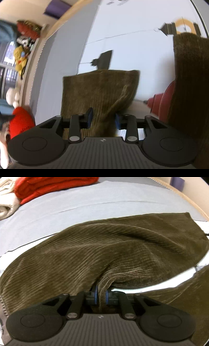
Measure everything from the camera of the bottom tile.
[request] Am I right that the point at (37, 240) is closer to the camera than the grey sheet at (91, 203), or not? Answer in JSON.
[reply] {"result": true}
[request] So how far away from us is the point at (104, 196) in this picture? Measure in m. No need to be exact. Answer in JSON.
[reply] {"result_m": 0.36}
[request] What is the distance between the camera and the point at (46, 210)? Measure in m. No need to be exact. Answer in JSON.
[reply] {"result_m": 0.33}
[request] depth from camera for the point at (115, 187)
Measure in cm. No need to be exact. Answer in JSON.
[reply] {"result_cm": 44}
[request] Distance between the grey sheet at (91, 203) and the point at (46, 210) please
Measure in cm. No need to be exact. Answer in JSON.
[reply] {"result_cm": 20}
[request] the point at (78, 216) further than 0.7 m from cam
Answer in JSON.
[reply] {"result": false}
